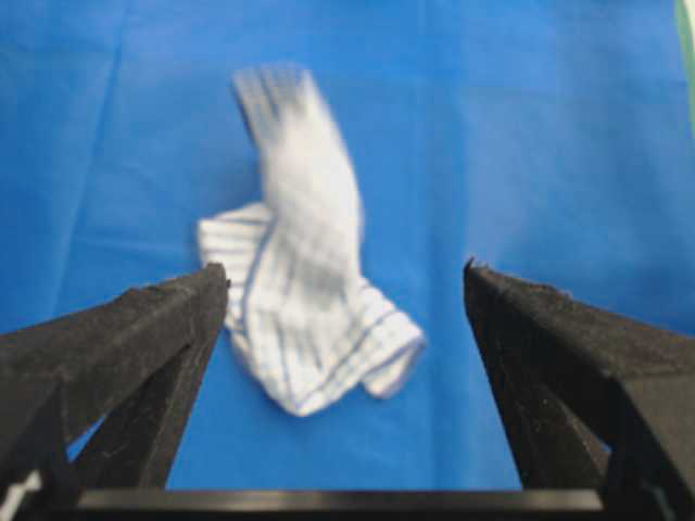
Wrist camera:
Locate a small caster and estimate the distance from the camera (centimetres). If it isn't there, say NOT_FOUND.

NOT_FOUND

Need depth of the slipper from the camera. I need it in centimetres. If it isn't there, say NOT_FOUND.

NOT_FOUND

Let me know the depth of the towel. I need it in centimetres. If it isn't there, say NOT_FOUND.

51.8

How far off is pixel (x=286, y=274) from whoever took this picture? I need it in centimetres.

52.3

